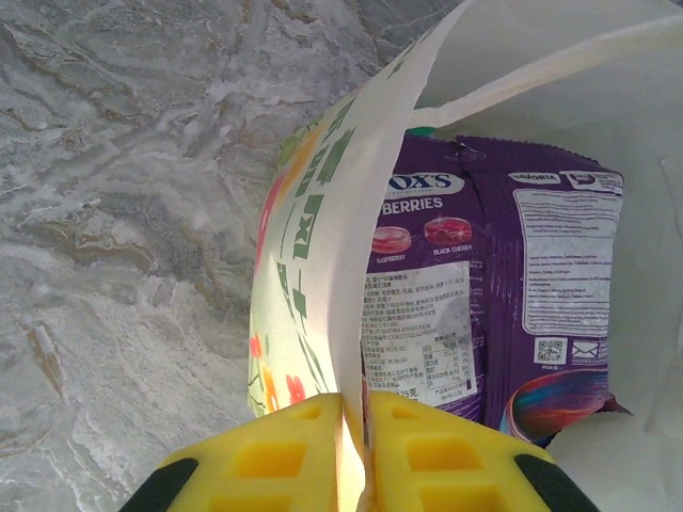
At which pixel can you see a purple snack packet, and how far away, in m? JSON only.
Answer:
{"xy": [502, 267], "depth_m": 0.167}

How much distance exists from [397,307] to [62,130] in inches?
11.11

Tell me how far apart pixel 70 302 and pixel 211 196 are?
0.123m

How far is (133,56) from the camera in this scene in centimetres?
31.8

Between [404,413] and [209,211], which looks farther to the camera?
[209,211]

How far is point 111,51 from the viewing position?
313 mm

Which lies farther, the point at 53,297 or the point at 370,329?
the point at 53,297

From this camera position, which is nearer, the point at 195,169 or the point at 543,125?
the point at 543,125

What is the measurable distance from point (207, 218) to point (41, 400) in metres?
0.166

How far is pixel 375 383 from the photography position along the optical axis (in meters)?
0.171

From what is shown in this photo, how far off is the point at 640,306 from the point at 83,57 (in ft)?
1.315

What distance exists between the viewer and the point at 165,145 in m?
0.319

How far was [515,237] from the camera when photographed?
0.546 feet

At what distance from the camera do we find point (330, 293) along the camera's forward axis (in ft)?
0.334

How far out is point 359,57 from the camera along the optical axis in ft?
1.248

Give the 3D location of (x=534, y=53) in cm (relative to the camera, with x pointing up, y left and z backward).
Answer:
(8.5, -7.8, -17.3)

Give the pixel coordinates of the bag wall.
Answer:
(320,212)

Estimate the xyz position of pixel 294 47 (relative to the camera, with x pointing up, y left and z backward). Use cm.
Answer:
(18.1, 4.6, -36.1)

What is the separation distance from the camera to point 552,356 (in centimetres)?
17.0
